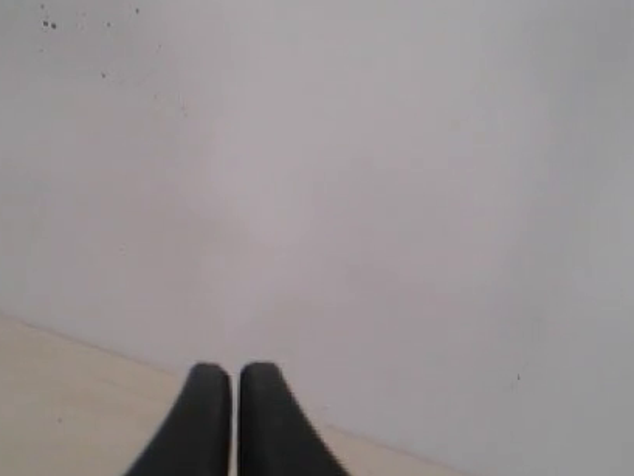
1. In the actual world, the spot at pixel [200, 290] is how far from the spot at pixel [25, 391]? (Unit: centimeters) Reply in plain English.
Roughly 18.1 cm in a straight line.
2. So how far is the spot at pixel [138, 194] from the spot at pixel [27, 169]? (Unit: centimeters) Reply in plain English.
My estimate is 13.2 cm.
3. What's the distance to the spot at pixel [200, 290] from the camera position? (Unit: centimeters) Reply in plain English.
Its depth is about 72.3 cm.
